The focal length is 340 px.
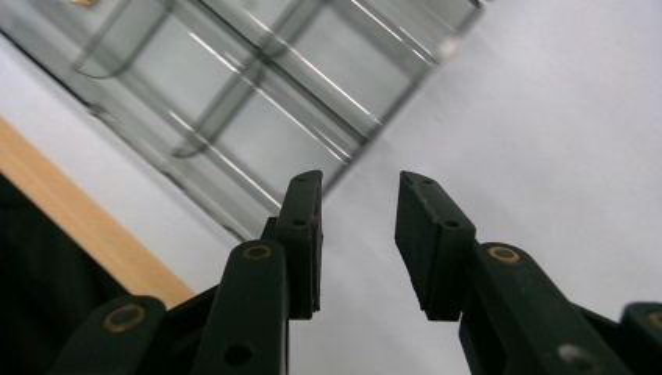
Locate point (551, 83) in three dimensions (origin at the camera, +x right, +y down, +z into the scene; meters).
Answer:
(0.107, -0.050, 0.163)

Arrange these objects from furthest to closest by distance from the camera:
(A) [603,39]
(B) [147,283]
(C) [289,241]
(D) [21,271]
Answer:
(D) [21,271], (B) [147,283], (A) [603,39], (C) [289,241]

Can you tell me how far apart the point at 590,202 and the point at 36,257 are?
0.34 metres

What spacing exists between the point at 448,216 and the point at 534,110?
0.399 feet

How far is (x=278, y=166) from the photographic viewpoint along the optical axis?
0.17 metres

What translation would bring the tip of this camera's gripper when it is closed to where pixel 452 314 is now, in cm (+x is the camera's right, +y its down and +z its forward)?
(2.0, 2.3, -3.3)

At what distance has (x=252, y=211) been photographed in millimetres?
172

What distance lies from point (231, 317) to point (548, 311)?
0.05 meters

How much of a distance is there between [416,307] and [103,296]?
0.20 m

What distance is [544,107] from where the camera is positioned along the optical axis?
0.16m

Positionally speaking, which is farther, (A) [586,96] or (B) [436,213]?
(A) [586,96]

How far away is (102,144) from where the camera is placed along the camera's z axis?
174 millimetres

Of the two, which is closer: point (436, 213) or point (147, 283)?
point (436, 213)

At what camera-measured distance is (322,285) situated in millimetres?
174

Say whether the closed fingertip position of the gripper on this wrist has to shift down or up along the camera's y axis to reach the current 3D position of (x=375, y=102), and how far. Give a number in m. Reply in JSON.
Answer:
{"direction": "up", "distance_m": 0.048}

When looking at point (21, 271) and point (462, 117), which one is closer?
point (462, 117)

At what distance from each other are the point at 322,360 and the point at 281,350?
14.7 cm

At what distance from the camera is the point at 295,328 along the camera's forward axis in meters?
0.18

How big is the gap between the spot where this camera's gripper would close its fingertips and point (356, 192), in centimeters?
5.8

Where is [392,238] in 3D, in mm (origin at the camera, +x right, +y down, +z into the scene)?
(31, 26, 171)

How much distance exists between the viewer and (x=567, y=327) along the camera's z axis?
0.05 meters

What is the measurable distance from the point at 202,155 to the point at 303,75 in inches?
2.55

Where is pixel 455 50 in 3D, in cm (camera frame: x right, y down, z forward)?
(6.0, -6.6, 16.4)

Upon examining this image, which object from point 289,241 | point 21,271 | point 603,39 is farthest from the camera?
point 21,271

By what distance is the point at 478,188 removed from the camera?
0.550 ft

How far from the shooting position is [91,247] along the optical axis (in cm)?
19.8

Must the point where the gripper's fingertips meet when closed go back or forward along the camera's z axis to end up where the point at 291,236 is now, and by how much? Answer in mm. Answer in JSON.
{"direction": "back", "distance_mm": 38}
